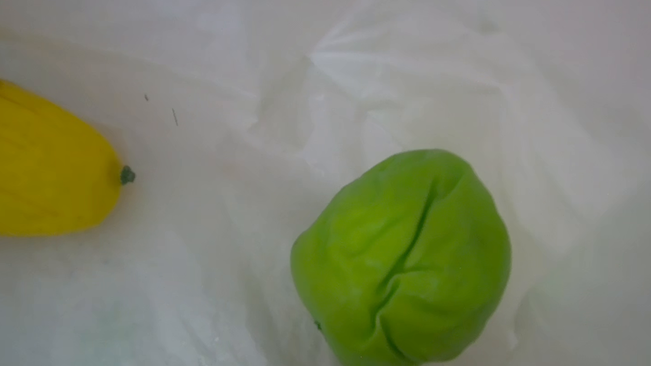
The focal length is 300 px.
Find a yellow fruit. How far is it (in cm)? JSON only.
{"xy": [15, 155], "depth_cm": 10.0}
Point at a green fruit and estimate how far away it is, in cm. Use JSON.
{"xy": [401, 264], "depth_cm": 9.8}
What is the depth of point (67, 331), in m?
0.116
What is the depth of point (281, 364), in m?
0.130
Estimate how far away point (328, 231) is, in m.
0.109
